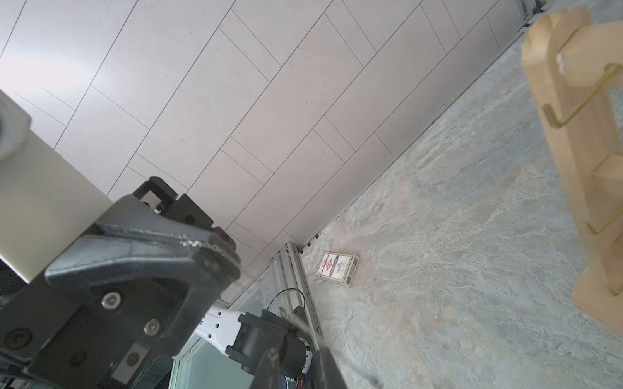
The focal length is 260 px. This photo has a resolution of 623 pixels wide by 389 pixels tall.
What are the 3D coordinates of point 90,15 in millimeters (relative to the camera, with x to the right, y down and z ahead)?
(-385, -290, 447)

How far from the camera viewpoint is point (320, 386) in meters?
0.075

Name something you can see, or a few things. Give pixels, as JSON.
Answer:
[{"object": "necklace", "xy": [199, 244]}]

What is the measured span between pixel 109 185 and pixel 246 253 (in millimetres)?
372

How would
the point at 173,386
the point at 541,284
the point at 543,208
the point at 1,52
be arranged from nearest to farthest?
the point at 541,284 → the point at 543,208 → the point at 1,52 → the point at 173,386

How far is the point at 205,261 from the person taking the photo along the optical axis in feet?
0.269

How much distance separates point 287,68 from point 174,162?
0.323m

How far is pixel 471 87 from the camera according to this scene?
575 mm

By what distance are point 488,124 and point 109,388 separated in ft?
1.978

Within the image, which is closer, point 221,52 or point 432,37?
point 221,52

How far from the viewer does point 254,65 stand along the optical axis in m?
0.548

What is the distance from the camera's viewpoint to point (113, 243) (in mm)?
102

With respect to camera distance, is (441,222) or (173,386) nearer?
(441,222)

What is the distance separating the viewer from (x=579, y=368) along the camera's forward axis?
25.9cm

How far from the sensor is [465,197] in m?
0.448

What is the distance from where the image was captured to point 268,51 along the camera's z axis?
1.783 feet

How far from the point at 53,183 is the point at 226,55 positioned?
0.472m

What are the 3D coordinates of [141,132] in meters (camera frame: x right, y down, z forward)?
(-0.369, -0.123, 0.546)
